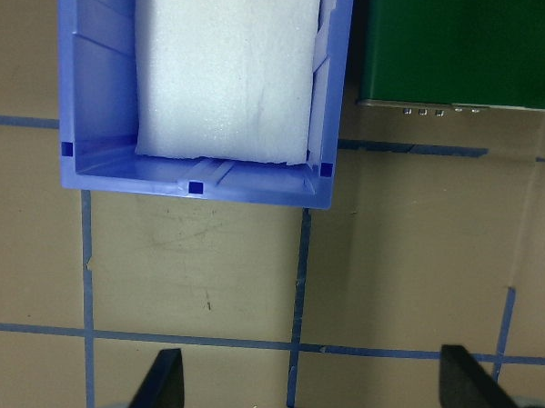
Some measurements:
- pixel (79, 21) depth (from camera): 11.7 inches
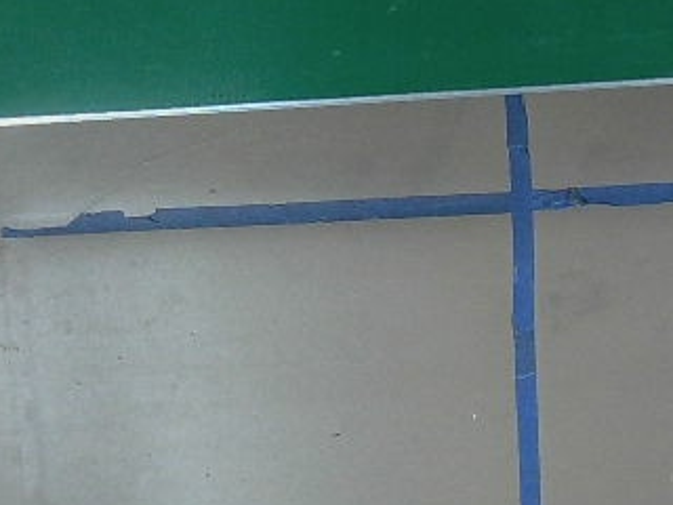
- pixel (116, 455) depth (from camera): 19.1 inches
